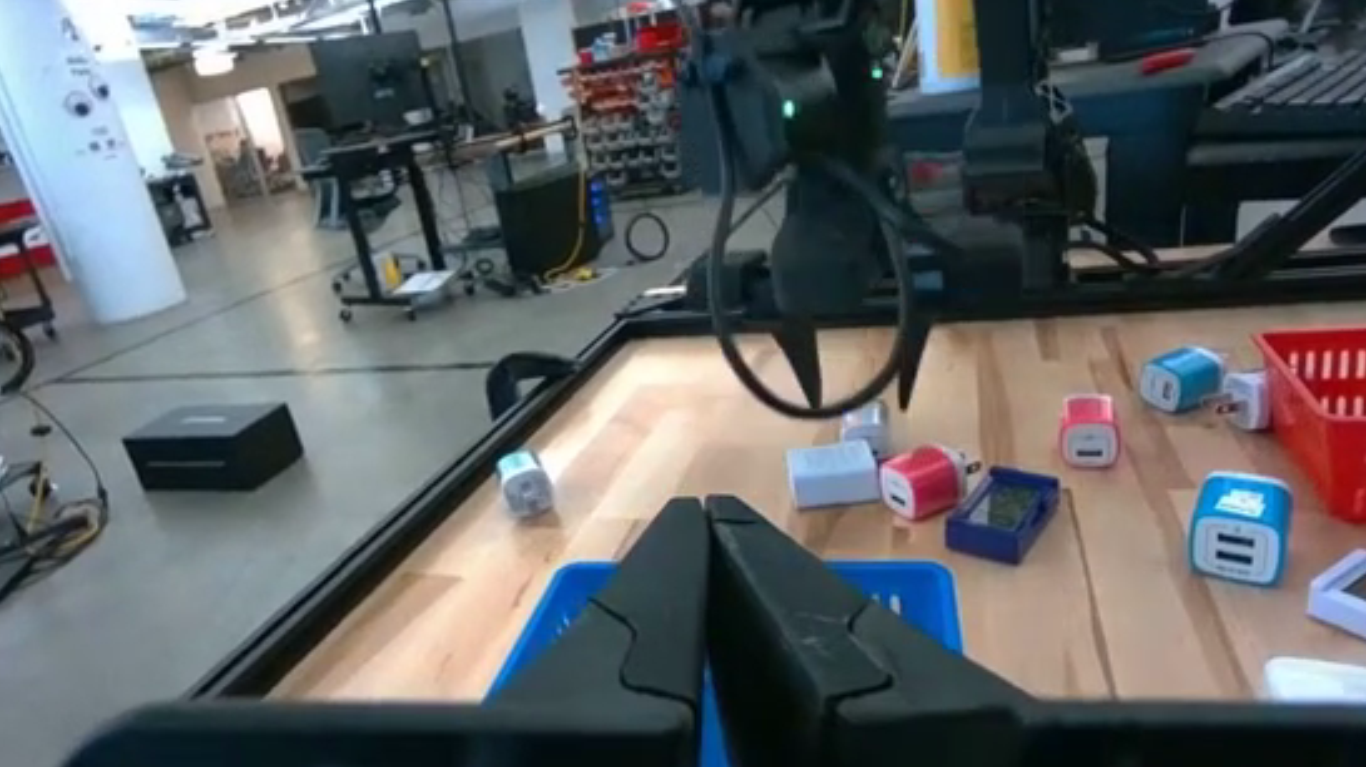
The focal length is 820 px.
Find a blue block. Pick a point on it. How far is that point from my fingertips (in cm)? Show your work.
Where the fingertips would meet: at (704, 528), depth ≈ 11.0 cm
Blue block: at (1241, 505), depth ≈ 33.8 cm
Ahead = object depth − fingertip depth = 33.8 − 11.0 = 22.8 cm
Right of the fingertips ≈ 24.8 cm
Down from the fingertips ≈ 3.1 cm
Distance = √(ahead² + right² + down²) = √(22.8² + 24.8² + 3.1²) = 33.8 cm
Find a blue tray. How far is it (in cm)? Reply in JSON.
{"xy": [908, 580], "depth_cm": 29.5}
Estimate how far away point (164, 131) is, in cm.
505.9
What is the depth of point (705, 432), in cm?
58.0
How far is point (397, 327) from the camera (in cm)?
415.5
